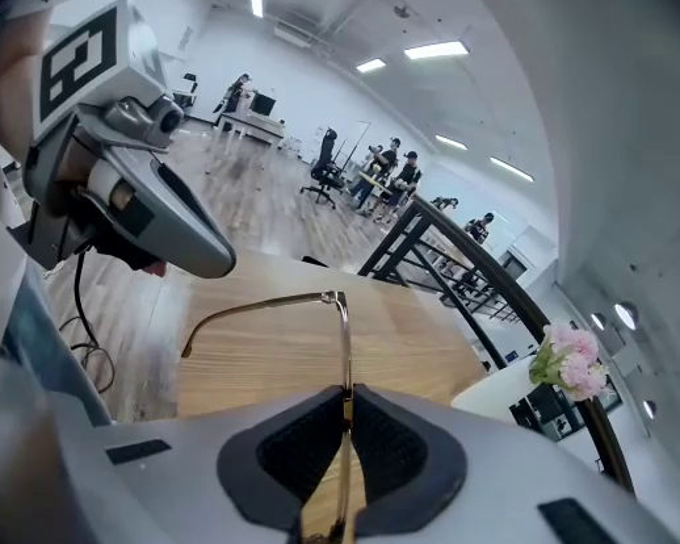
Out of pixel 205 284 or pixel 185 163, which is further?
pixel 185 163

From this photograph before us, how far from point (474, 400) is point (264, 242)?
1.825 metres

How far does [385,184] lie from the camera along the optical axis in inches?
156.63

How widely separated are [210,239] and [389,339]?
381mm

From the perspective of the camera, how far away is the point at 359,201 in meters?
4.227

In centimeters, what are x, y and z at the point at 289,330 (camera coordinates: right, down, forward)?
(-7.9, 9.0, 29.7)

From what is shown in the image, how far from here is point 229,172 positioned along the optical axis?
98.03 inches

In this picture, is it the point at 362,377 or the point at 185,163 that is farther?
the point at 185,163

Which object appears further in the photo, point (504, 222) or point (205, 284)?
point (504, 222)

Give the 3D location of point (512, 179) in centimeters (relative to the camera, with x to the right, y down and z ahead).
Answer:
(402.2, -227.5, 357.0)

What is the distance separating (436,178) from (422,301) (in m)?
5.756

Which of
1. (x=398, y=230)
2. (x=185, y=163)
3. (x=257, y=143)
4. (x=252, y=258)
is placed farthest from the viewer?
(x=257, y=143)

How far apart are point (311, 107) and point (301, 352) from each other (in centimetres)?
589.9

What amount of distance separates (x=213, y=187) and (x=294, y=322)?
242.5cm

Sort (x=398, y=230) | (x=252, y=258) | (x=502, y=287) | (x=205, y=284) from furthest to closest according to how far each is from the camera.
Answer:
(x=398, y=230), (x=502, y=287), (x=252, y=258), (x=205, y=284)

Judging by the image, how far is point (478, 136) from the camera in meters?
3.550

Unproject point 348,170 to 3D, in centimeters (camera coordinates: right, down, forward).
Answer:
(17.6, -226.4, 418.9)

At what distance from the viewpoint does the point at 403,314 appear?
0.510 metres

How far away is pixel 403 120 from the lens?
468.3 cm

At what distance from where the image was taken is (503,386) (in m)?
0.260

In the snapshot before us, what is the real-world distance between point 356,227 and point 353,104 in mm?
3746

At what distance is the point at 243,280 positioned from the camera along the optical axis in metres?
0.323

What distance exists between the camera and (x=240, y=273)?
33.1 centimetres
